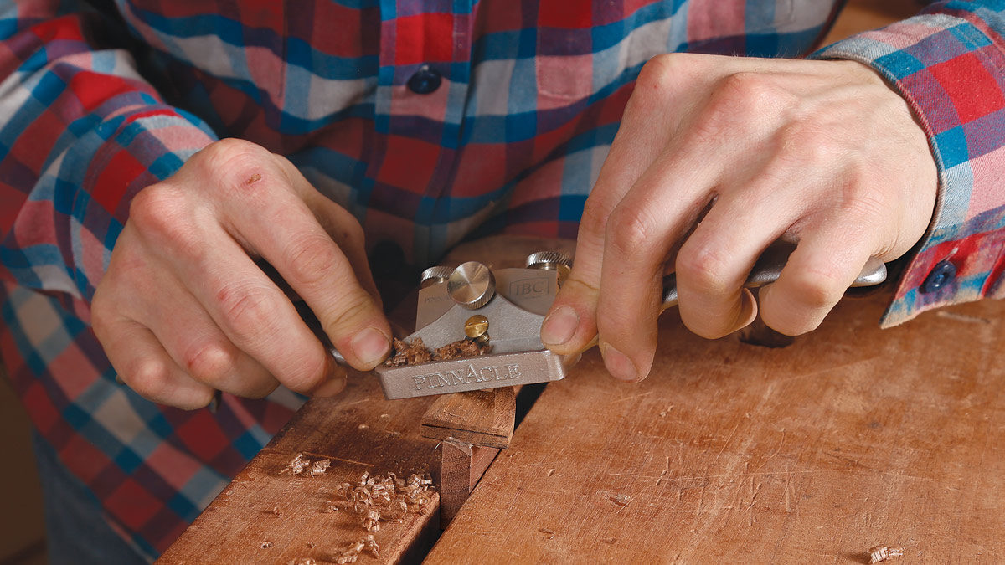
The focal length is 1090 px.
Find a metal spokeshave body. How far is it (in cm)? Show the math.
Location: (517, 320)
Edges: (337, 356), (875, 259)
Size in pixels = sqrt((875 - 337)^2 + (356 - 259)^2) = 547 px
Physical size ≈ 17.5 cm
Distance = focal length * physical size / size in pixels = 1090 * 17.5 / 547 = 34.9 cm
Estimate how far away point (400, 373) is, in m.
0.346
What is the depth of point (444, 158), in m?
0.444
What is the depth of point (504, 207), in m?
0.480
